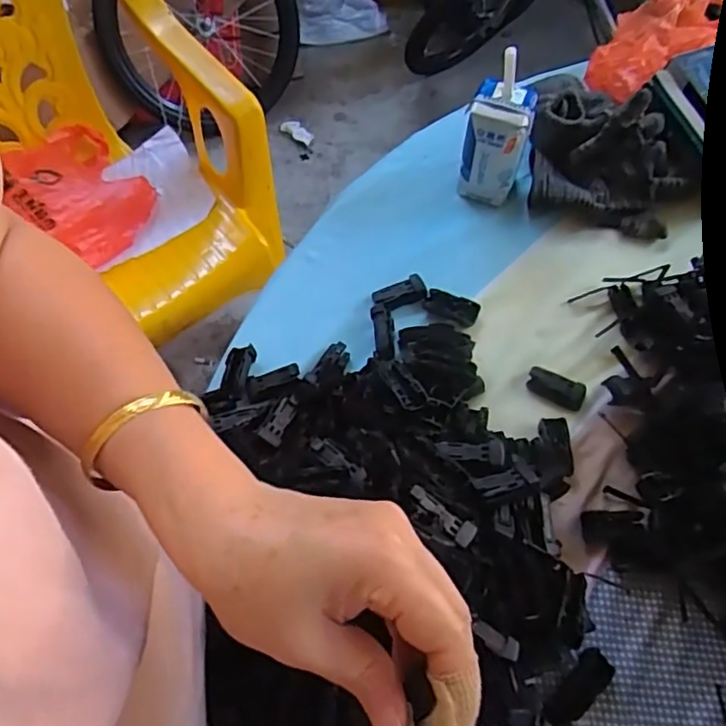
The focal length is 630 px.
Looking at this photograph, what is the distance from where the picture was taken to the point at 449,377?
46.8 cm

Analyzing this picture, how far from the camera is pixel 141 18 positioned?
1011mm

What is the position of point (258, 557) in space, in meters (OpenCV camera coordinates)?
(-0.036, 0.067, 0.219)

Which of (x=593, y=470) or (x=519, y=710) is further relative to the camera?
(x=593, y=470)

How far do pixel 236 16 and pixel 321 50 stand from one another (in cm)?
36.1

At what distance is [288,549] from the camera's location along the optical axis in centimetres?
22.0

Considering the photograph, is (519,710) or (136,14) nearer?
(519,710)

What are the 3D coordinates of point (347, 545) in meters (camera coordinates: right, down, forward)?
(-0.006, 0.063, 0.220)

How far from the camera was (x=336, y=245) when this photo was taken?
591 mm

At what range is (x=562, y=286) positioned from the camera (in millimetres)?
564

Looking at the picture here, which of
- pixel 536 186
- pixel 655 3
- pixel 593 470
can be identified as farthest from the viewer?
pixel 655 3

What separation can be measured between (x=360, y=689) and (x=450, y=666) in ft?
0.11

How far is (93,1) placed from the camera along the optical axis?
5.031 feet

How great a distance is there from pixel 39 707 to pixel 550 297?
481mm

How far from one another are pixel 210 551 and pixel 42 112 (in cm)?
115.2

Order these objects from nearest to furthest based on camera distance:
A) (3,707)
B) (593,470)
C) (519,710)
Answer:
(3,707), (519,710), (593,470)

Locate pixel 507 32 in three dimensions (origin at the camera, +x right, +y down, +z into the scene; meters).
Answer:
(0.480, -1.097, 2.103)

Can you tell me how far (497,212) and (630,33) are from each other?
274 millimetres

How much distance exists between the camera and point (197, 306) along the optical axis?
1.11m

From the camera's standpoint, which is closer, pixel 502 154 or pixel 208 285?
pixel 502 154

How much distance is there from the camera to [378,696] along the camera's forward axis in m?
0.23

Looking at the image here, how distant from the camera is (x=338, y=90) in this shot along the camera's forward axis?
1903mm

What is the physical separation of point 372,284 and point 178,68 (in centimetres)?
69.4
